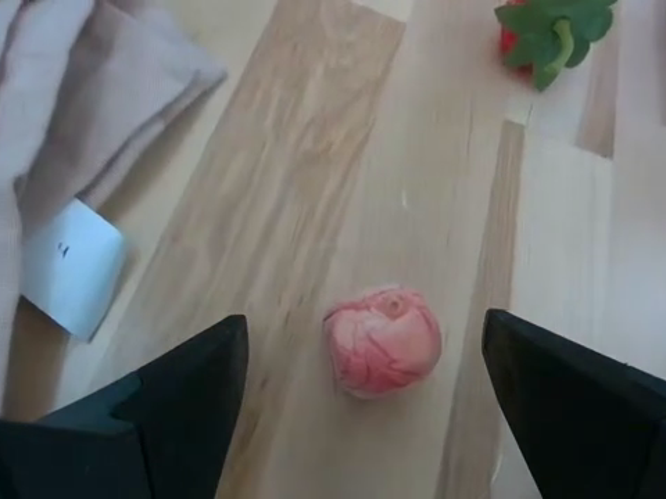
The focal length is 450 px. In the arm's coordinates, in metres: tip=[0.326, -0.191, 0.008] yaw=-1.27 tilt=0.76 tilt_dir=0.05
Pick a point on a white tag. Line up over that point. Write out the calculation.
White tag: at (72, 254)
Spot straight below the gripper: (364, 332)
Gap right in the picture: about -0.070 m
Gap up in the picture: about 0.017 m
Picture right, in the arm's axes = (cos(yaw), sin(yaw)) = (cos(-1.27), sin(-1.27)) = (0.296, -0.955)
Picture up, in the arm's axes = (-sin(yaw), cos(yaw)) = (0.955, 0.296)
Move = gap right * picture right + gap up * picture up = -0.070 * (0.296, -0.955) + 0.017 * (0.955, 0.296) = (-0.004, 0.072) m
Goal = tip + move = (0.326, -0.191) + (-0.004, 0.072) = (0.322, -0.119) m
Length of the move = sqrt((-0.004)^2 + 0.072^2) = 0.072 m
Lined up before the move (within 0.02 m)? 0.072 >= 0.02, so no
